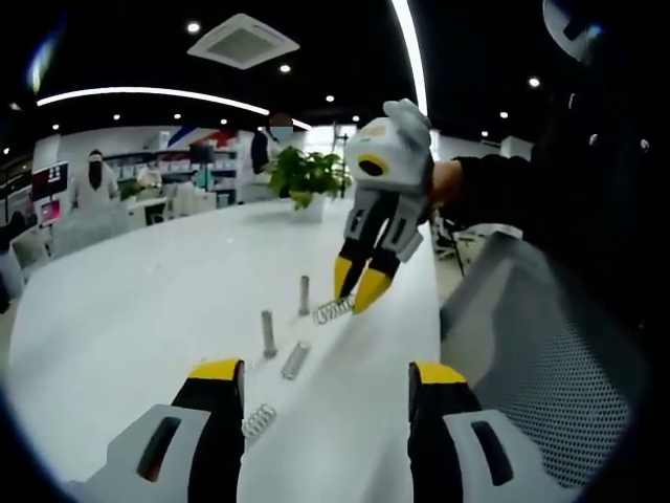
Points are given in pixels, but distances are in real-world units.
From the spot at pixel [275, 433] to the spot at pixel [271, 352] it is 99mm.
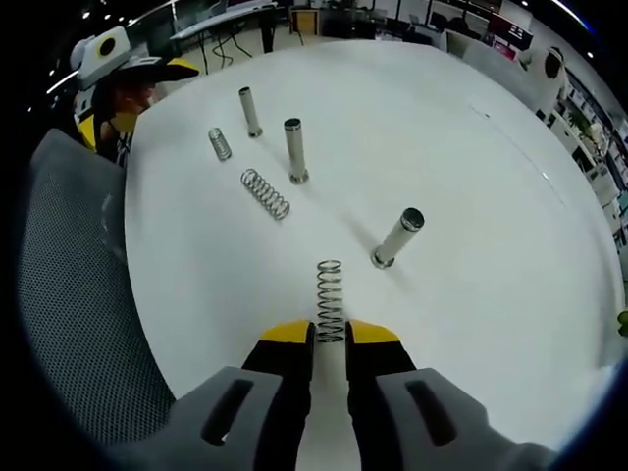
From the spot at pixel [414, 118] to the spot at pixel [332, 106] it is 110mm.
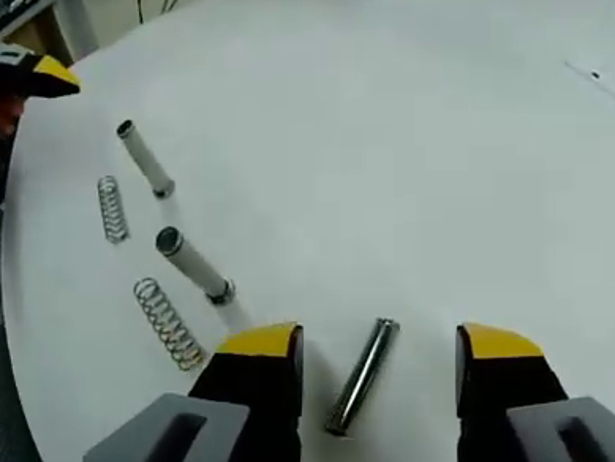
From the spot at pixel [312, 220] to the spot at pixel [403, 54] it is 191mm.
